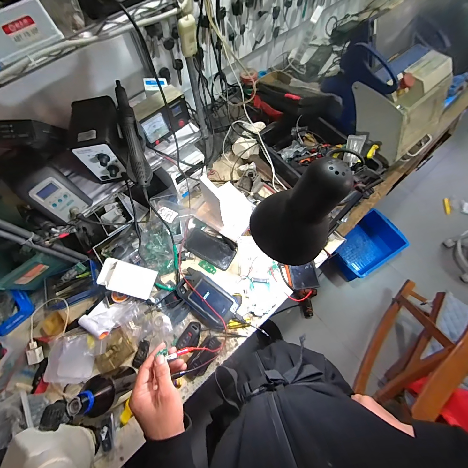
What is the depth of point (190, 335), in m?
0.603
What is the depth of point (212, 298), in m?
0.614
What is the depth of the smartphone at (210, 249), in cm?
70.0
